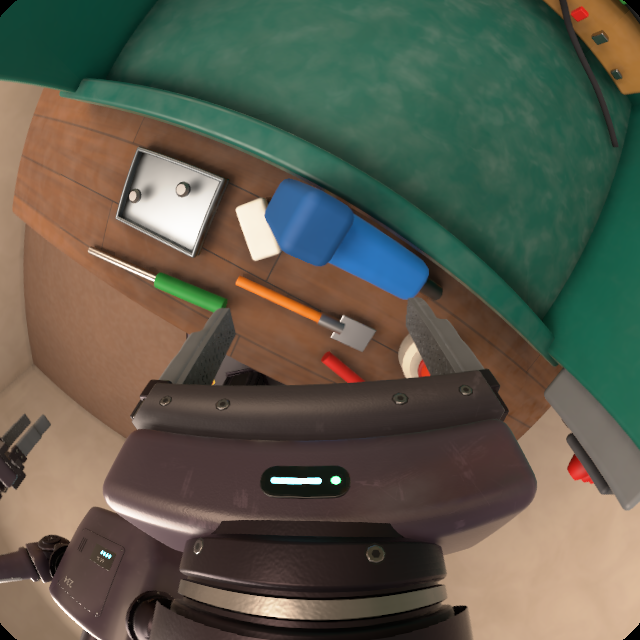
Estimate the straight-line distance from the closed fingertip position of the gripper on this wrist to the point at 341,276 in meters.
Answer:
0.24

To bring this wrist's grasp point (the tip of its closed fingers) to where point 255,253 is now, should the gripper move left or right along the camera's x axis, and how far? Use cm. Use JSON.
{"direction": "left", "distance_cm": 9.1}

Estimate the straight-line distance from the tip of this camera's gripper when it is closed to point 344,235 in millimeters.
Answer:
87

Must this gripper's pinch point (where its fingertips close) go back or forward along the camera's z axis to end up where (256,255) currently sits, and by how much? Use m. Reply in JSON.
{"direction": "forward", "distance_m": 0.200}

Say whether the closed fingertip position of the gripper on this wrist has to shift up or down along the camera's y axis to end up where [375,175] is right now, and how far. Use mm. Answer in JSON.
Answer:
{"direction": "up", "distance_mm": 180}

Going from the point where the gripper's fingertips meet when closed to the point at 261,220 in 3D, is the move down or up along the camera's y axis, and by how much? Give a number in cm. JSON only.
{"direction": "up", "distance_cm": 13.5}

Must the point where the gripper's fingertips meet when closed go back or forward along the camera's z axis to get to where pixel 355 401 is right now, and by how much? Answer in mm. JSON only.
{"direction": "back", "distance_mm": 94}

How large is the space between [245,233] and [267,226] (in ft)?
0.11

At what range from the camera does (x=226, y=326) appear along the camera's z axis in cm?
15.2

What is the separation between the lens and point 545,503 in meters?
1.01

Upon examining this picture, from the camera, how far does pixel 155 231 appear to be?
1.184 feet

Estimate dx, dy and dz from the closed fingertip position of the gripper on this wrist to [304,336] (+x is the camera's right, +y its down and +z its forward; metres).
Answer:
(-0.025, 0.030, 0.276)

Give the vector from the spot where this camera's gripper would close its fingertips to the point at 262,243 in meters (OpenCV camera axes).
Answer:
(-0.080, -0.105, 0.192)

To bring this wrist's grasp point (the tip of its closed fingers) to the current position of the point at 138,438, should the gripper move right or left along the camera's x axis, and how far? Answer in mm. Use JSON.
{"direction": "left", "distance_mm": 50}

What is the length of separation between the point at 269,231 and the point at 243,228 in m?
0.04

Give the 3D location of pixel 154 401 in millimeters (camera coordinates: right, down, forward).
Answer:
(-53, 26, 71)

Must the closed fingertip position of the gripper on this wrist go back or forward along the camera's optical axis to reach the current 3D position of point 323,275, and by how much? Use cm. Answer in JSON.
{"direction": "forward", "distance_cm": 23.2}

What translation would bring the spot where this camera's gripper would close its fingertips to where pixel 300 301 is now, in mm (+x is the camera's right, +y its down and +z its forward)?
(-30, -27, 250)

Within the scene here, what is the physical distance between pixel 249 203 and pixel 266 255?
0.08 meters

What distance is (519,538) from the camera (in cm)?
100.4
